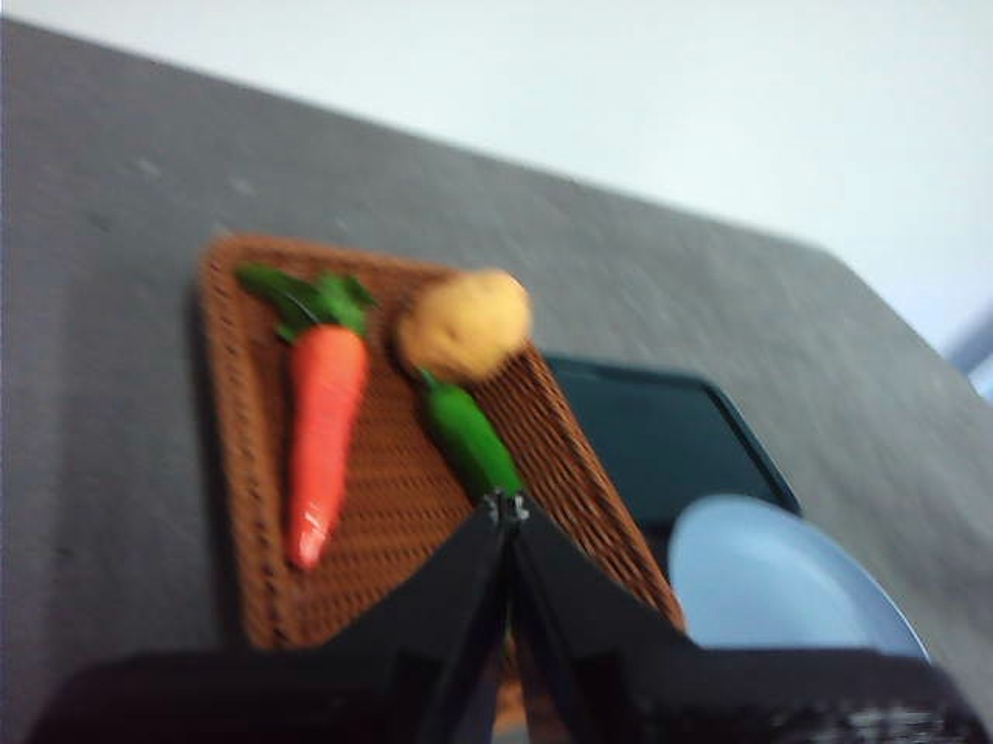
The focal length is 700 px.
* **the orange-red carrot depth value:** 0.341 m
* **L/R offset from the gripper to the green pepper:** left 0.023 m
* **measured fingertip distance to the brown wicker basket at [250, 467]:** 0.186 m
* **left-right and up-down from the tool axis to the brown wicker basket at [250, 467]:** left 0.105 m and down 0.065 m
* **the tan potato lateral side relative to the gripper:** left
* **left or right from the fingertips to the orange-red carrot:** left
